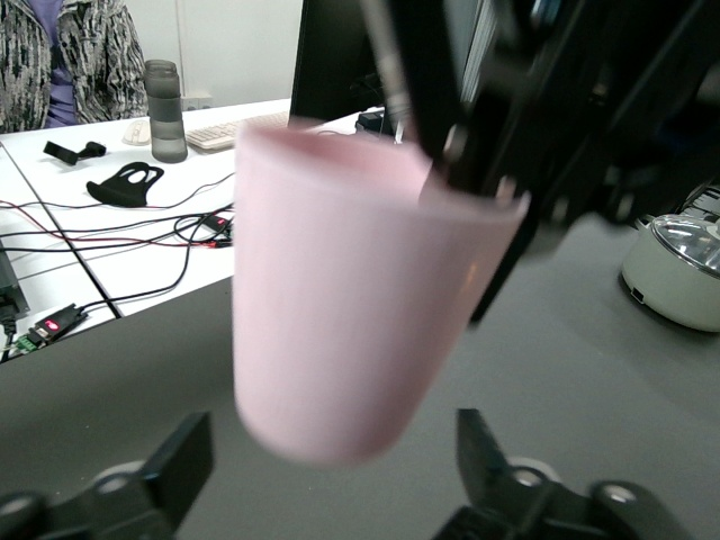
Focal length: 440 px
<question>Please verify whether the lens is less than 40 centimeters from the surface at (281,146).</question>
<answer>yes</answer>
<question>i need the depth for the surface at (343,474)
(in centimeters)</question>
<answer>52 centimeters</answer>
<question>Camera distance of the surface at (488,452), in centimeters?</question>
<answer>12 centimeters</answer>
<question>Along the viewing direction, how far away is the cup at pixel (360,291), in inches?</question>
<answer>5 inches</answer>
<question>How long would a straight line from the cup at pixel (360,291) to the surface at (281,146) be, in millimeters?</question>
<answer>62 millimeters</answer>
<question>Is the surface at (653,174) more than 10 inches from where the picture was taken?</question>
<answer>no</answer>
